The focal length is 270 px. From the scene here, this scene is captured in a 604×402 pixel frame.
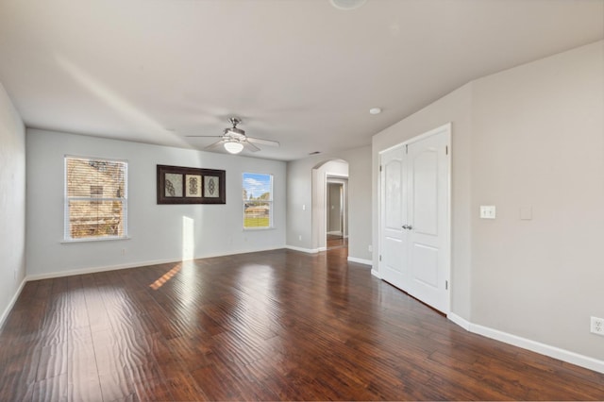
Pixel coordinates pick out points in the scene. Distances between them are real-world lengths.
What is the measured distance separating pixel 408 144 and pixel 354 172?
214 centimetres

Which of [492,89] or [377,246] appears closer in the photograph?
[492,89]

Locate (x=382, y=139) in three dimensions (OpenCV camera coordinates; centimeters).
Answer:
(141, -108, 462)

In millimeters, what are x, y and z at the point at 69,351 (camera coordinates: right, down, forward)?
(-2095, 1355, 2387)

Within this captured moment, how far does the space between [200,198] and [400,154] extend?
4.67 metres

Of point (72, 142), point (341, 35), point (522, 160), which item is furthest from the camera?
point (72, 142)

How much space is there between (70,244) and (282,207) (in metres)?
4.82

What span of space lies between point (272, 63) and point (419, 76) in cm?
148

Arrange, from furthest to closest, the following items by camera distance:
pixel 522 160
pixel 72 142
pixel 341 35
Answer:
pixel 72 142 > pixel 522 160 > pixel 341 35

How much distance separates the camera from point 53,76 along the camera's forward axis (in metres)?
2.68

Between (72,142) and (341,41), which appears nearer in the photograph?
(341,41)

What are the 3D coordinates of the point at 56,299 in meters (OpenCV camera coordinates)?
(-3.39, 1.36, 3.66)

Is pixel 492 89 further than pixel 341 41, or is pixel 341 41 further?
pixel 492 89

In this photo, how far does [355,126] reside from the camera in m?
4.38

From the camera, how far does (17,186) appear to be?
12.3 feet

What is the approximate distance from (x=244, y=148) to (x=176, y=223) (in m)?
2.35

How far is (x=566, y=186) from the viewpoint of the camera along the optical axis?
7.34ft

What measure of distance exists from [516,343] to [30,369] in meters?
4.19

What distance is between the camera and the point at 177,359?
88.7 inches

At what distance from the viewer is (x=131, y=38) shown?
2.05 metres

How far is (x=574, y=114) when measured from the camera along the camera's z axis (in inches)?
87.0

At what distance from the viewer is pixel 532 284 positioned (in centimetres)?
240

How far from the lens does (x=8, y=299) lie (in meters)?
3.20
